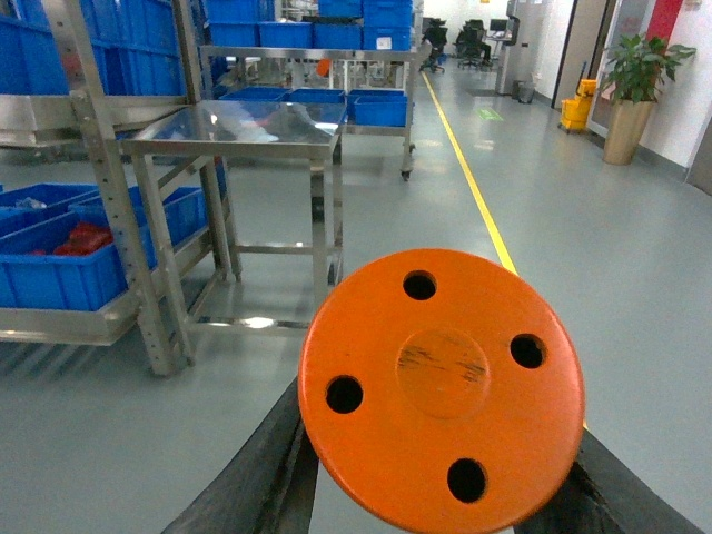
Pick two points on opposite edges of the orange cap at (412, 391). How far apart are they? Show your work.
Actual size ≈ 4.3 cm
Opposite edges: (299, 391), (582, 391)
Apparent size = 582 - 299 = 283 px
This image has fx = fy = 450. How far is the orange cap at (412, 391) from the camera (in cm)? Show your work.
Depth = focal length * actual size / apparent size = 450 * 4.3 / 283 = 6.8 cm
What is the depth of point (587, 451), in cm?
6.8
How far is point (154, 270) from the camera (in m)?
1.482
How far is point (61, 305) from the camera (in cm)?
122.2
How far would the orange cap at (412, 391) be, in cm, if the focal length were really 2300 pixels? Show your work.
Depth = focal length * actual size / apparent size = 2300 * 4.3 / 283 = 34.9 cm
